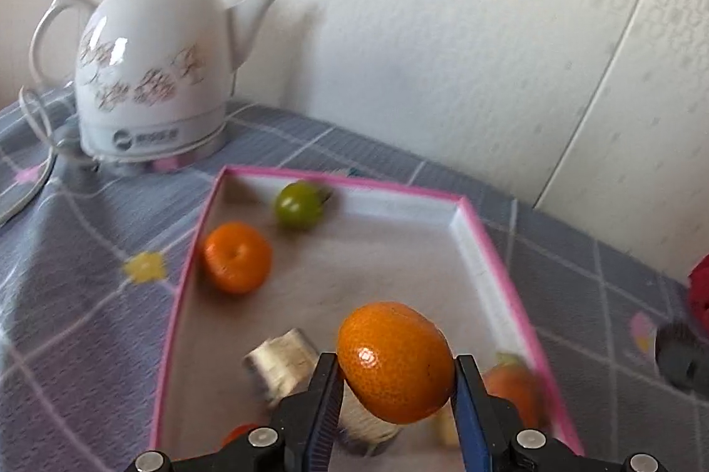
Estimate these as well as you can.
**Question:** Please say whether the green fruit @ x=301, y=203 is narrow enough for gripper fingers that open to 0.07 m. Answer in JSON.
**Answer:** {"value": true}

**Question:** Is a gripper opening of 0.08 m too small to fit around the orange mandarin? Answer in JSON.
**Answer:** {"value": false}

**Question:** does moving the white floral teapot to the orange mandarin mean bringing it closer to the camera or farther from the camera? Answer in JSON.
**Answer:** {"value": "closer"}

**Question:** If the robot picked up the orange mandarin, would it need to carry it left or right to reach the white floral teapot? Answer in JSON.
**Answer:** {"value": "left"}

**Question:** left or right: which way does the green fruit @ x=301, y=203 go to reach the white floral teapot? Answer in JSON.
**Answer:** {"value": "left"}

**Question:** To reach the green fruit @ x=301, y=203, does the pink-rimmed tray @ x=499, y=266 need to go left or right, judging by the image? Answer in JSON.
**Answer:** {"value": "left"}

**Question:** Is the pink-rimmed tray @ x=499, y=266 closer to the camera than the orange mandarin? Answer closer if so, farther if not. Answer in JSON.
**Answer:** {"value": "farther"}

